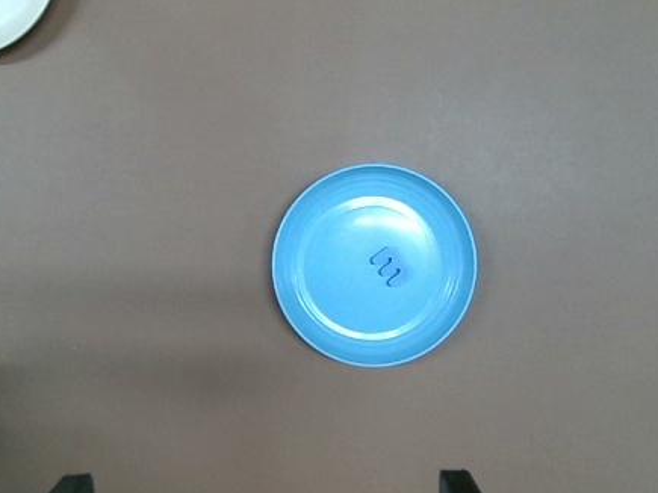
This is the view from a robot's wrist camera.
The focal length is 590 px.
the blue plate breadth (millimetres):
197
camera depth of the blue plate (millimetres):
585
